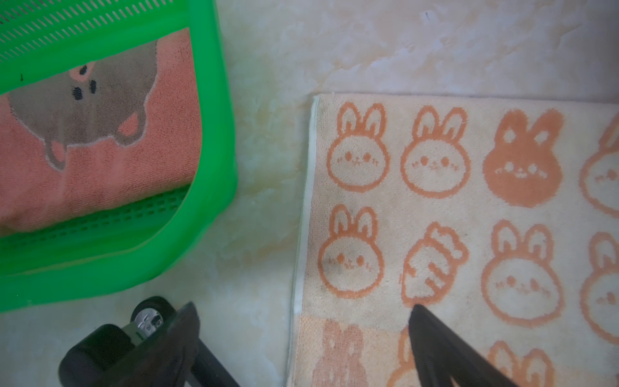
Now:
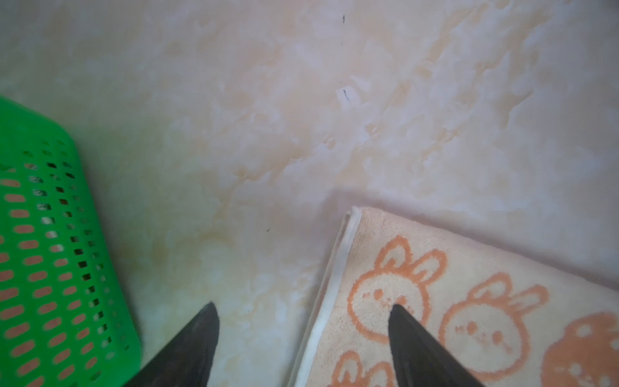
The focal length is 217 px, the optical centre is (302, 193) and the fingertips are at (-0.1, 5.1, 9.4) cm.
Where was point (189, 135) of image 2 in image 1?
[301, 35]
